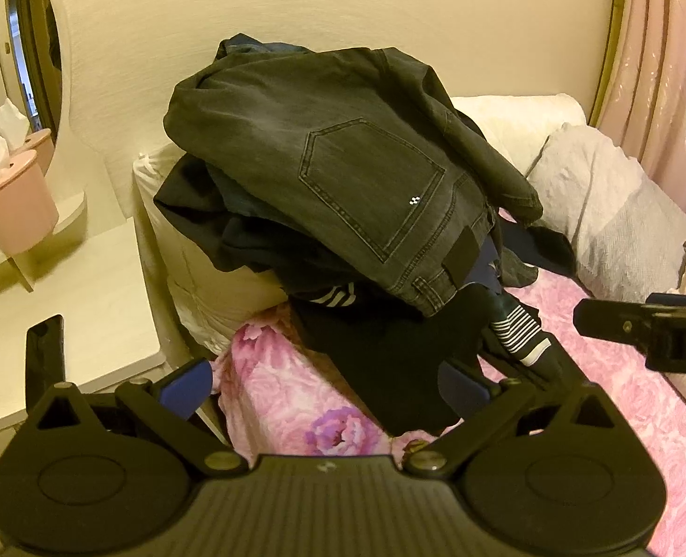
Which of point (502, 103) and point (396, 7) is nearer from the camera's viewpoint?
point (396, 7)

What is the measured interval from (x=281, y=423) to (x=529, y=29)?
126.4 cm

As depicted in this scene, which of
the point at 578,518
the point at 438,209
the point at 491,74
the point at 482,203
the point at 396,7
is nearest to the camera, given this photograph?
the point at 578,518

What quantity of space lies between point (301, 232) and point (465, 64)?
0.74 metres

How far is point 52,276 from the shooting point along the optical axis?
0.52 meters

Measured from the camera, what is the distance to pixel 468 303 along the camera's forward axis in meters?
0.49

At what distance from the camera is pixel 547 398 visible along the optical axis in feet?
0.26

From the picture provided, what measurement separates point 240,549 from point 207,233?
1.527 ft

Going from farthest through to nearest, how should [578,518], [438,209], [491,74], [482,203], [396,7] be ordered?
[491,74] → [396,7] → [482,203] → [438,209] → [578,518]

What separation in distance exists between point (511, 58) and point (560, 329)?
2.669 ft

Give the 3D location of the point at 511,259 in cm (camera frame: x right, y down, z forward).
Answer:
(39.9, -4.5, 75.3)

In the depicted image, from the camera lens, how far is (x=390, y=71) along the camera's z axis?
15.93 inches

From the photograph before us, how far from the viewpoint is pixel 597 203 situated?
28.43 inches

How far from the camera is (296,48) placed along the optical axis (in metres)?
0.51

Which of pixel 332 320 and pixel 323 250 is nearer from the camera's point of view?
pixel 323 250

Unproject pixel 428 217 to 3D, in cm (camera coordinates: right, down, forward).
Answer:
(10.3, -7.2, 40.4)

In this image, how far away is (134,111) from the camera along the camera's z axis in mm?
486

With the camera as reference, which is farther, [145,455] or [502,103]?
[502,103]

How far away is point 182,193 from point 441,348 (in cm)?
42.5

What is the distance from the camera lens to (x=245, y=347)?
1.958 feet

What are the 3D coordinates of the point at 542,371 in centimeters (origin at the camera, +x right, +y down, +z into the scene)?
(36.4, 16.9, 54.1)

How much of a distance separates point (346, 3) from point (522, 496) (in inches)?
30.00

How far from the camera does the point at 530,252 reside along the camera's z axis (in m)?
0.80
